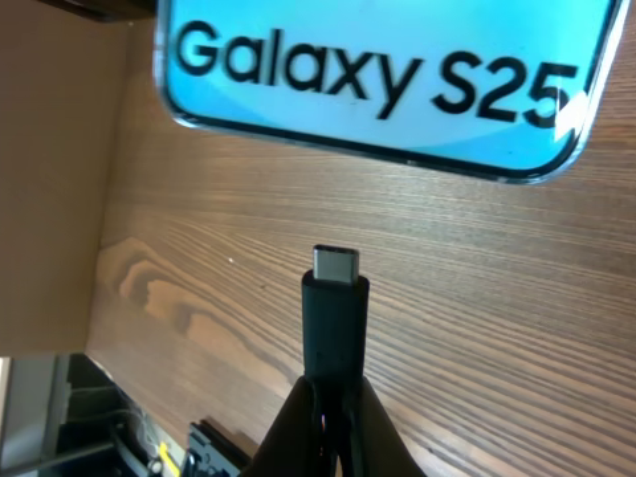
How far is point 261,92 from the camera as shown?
0.070m

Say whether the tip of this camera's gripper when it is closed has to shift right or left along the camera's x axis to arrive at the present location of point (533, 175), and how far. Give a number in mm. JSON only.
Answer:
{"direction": "right", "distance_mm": 28}

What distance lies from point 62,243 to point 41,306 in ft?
0.390

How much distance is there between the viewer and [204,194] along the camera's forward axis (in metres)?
0.567

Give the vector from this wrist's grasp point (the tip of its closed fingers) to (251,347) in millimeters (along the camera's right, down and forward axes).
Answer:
(-77, 87, 387)

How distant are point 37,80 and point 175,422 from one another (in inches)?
22.59

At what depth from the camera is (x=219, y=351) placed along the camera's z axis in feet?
1.721

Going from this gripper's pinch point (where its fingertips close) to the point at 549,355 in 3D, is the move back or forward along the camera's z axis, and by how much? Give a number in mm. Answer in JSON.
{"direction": "forward", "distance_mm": 178}

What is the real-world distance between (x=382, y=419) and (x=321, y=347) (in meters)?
0.019

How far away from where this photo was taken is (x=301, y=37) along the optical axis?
6.7 centimetres

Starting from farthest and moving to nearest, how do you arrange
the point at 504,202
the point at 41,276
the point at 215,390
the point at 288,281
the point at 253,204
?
1. the point at 41,276
2. the point at 215,390
3. the point at 253,204
4. the point at 288,281
5. the point at 504,202

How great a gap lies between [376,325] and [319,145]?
0.314 metres

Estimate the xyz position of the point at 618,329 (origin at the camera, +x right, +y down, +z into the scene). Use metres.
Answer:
(0.179, 0.054, 0.248)

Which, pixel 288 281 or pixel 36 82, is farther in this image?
pixel 36 82

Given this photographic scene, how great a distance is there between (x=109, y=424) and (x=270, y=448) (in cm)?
317.0

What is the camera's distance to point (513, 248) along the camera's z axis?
0.293 meters

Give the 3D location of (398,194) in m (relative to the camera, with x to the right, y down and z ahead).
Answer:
(0.068, -0.038, 0.362)

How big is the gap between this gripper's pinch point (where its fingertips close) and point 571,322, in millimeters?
233

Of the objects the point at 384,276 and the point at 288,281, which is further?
the point at 288,281

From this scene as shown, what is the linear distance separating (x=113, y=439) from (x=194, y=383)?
2612 millimetres

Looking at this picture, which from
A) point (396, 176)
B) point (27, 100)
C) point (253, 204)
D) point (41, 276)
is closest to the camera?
point (396, 176)

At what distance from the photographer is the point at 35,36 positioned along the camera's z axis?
682mm

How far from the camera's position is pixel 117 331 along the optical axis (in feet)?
2.399

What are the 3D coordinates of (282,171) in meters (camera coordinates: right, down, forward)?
(-0.037, -0.072, 0.464)

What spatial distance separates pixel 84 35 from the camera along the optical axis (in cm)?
72.5

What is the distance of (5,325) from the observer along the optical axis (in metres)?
0.744

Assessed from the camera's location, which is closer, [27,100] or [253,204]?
[253,204]
